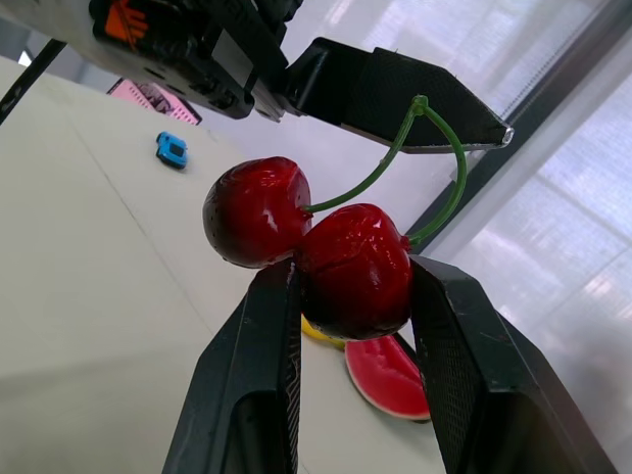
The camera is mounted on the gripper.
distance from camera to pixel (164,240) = 43.6cm
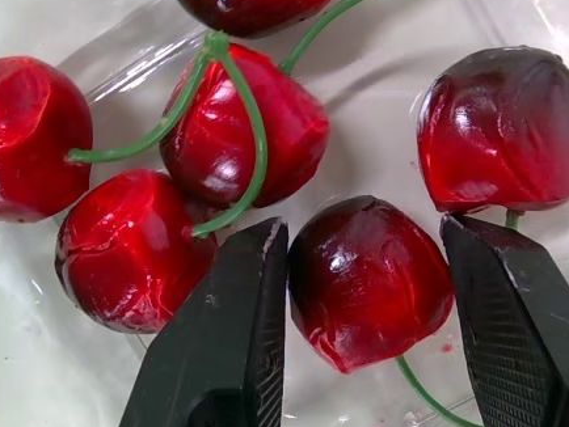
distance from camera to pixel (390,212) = 9.4cm
